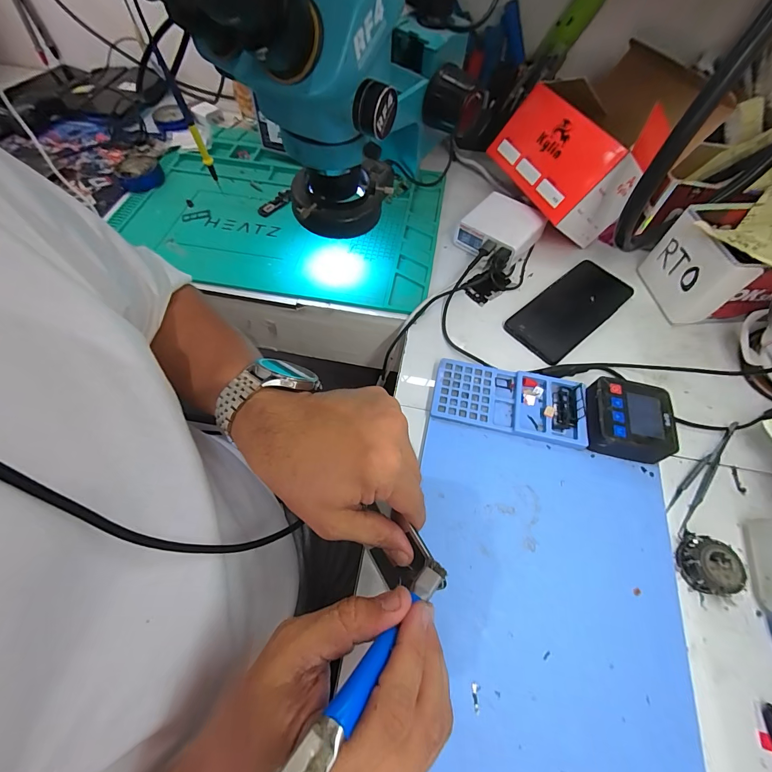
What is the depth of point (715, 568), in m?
0.288
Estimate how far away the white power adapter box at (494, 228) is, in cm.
48.2
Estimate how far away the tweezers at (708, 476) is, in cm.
34.5
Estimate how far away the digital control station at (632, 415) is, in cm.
35.2
